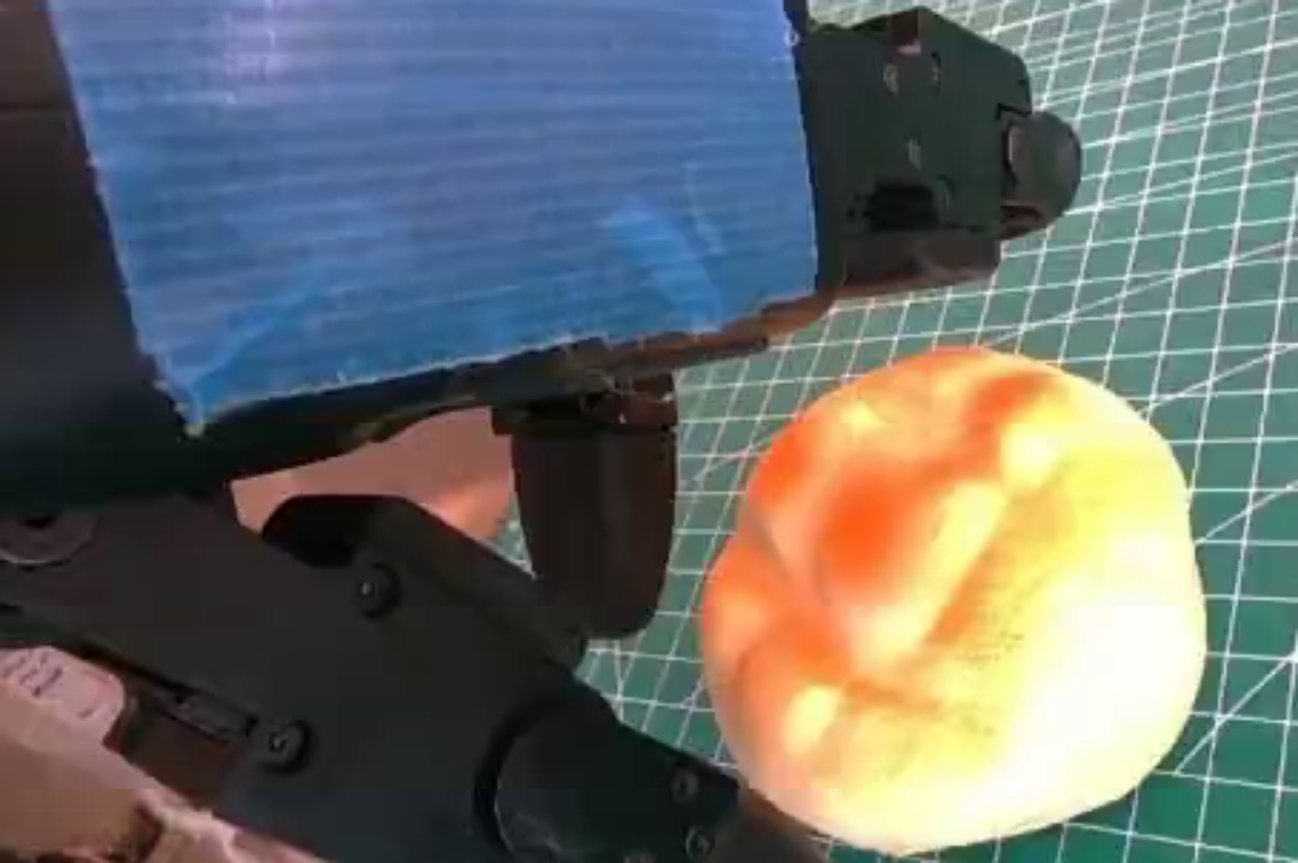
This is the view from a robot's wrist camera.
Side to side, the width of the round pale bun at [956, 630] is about 2.8 inches.
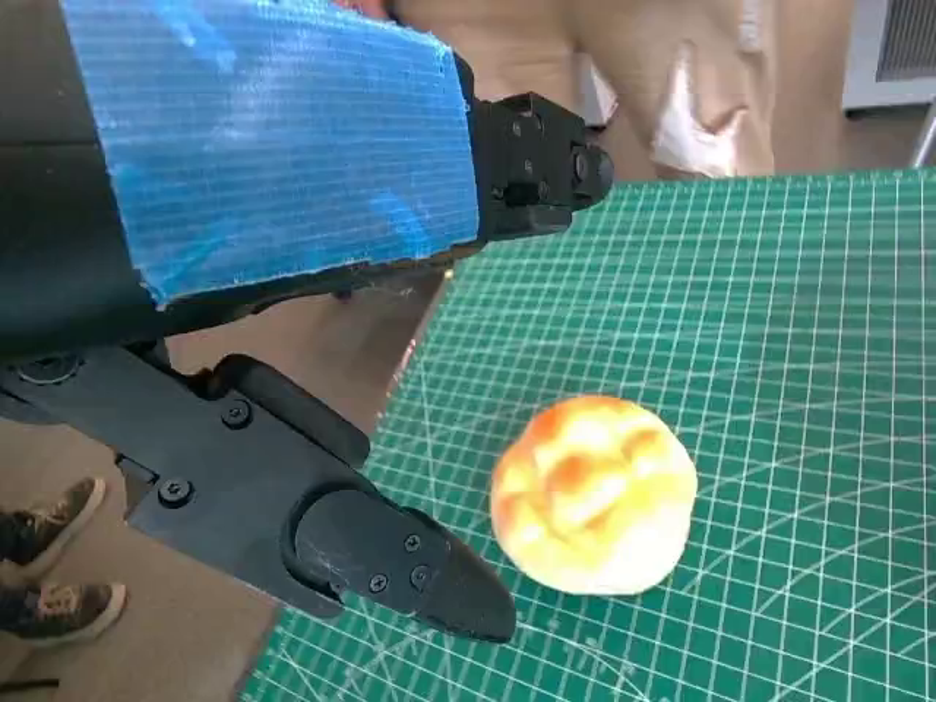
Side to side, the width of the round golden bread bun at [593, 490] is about 2.9 inches.
